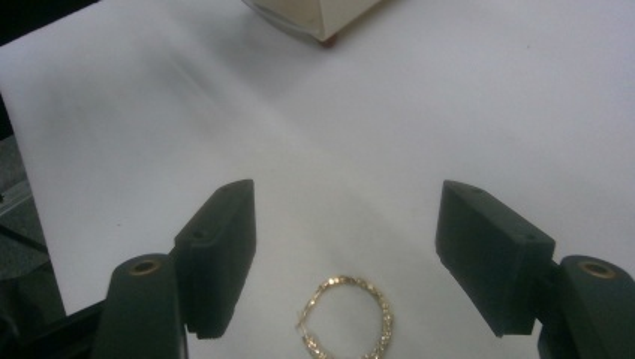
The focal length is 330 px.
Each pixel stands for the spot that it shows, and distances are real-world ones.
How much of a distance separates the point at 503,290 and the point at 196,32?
0.336m

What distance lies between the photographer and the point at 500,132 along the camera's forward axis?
20.4cm

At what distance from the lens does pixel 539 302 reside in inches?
2.66

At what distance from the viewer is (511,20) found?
0.255m

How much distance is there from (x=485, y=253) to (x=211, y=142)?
0.659 feet

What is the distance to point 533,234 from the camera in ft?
0.228

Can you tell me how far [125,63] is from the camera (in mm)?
308

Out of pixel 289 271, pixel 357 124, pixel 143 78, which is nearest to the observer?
pixel 289 271

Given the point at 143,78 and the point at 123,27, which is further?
the point at 123,27

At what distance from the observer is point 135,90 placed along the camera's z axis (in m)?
0.283

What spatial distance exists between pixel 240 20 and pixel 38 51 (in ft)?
0.734

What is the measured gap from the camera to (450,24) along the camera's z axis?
264mm

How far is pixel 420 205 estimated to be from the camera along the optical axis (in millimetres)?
186

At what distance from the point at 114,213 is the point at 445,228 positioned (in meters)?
0.210

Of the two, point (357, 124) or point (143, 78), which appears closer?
point (357, 124)

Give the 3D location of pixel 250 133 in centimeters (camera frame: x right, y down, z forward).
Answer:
(-4.7, -3.3, 23.4)

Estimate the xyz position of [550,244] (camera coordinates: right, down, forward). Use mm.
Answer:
(48, 13, 67)
